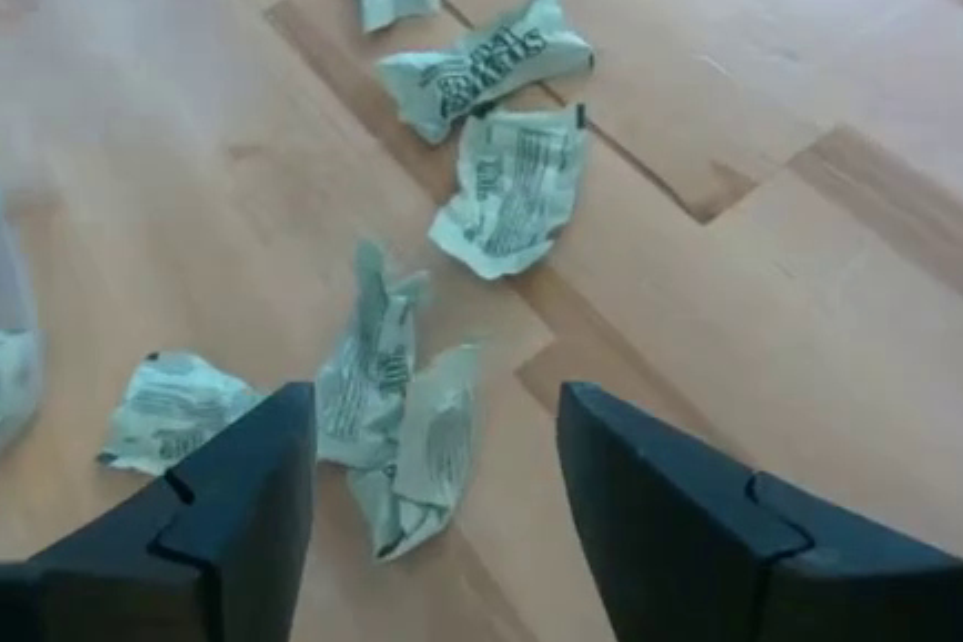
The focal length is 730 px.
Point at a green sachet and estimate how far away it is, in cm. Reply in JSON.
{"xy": [529, 47], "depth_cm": 19.0}
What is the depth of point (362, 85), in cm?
21.8
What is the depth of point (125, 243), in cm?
21.5
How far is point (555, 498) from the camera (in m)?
0.152
